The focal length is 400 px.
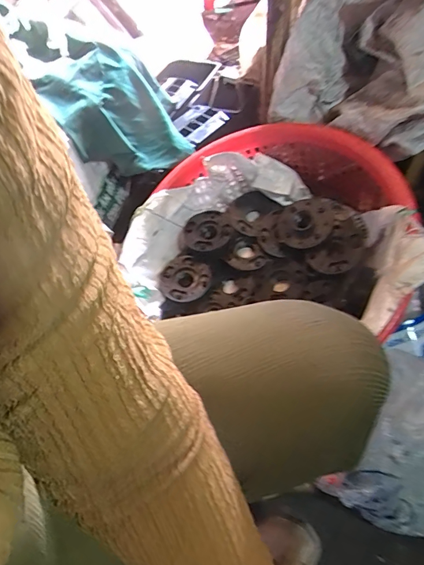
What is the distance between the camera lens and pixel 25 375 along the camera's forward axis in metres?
0.164

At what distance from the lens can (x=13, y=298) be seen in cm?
14.6

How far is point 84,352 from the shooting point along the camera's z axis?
17.4 cm

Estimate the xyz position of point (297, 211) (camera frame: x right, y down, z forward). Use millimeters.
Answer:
(158, -133, 736)

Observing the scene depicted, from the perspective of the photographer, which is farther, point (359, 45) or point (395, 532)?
point (359, 45)

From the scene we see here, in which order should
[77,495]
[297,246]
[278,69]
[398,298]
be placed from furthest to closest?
1. [297,246]
2. [278,69]
3. [398,298]
4. [77,495]

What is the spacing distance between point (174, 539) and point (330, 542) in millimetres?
495

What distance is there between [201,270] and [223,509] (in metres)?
0.531

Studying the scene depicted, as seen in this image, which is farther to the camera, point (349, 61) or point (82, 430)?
point (349, 61)

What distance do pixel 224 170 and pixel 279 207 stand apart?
5.21 inches

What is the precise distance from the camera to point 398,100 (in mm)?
604

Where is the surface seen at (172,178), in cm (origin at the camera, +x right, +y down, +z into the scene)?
(-7.6, -20.0, 75.8)

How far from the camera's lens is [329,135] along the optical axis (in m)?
0.650

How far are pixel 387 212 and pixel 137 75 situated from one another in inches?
20.77

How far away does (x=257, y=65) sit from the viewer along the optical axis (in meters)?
0.810

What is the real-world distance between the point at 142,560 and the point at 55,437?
0.117 m

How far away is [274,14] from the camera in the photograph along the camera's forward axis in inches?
22.15

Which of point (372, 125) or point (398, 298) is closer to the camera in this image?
point (398, 298)

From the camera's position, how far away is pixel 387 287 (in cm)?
52.9

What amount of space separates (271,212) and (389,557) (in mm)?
601

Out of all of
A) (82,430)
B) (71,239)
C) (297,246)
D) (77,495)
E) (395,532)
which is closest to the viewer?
(71,239)

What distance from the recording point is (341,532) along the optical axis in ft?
2.012

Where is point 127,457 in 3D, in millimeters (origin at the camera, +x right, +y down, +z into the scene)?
(-44, 93, 209)
